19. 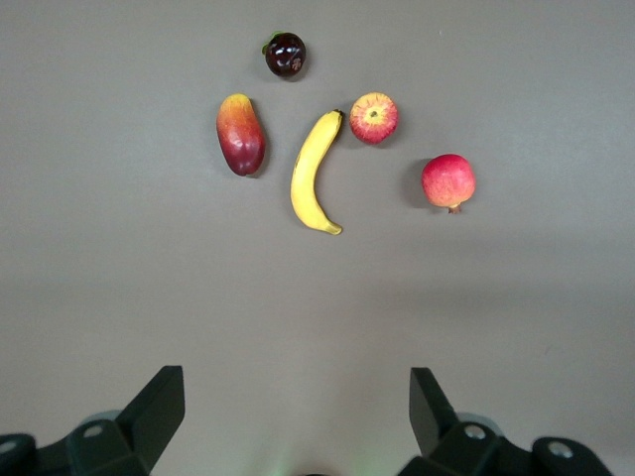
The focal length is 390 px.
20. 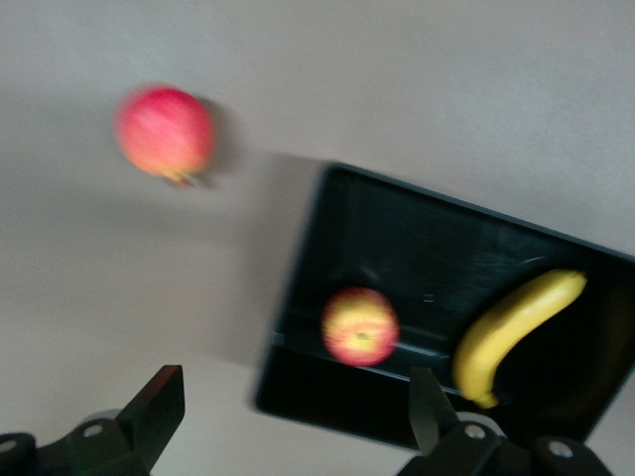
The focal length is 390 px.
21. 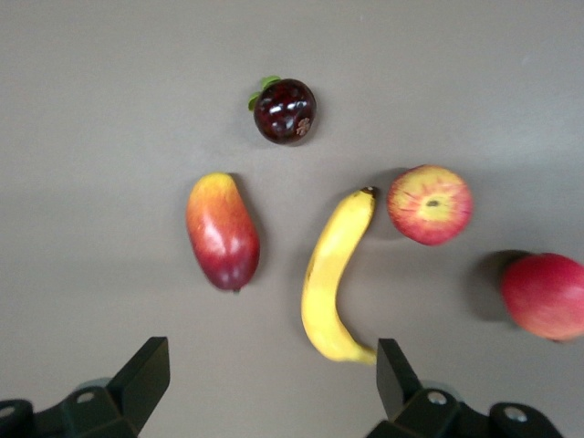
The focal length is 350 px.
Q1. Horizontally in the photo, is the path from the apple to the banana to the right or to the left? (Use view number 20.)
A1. right

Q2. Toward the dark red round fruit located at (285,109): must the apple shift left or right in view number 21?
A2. left

